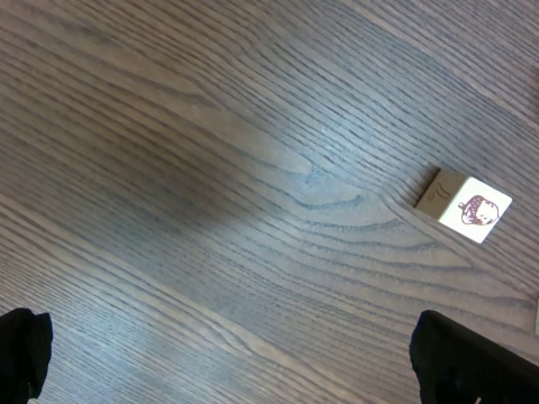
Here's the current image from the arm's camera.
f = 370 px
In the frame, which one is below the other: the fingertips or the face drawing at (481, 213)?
The fingertips appear below the face drawing at (481, 213) in the frame.

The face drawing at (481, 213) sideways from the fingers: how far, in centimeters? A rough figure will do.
Around 15cm to the right.

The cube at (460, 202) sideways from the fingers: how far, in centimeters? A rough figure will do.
Around 14cm to the right.

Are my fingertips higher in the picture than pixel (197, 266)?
No.

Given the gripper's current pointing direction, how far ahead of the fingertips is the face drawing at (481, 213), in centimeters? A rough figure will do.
11cm more.

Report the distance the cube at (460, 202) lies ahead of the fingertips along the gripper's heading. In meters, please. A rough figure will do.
Still 0.11m.

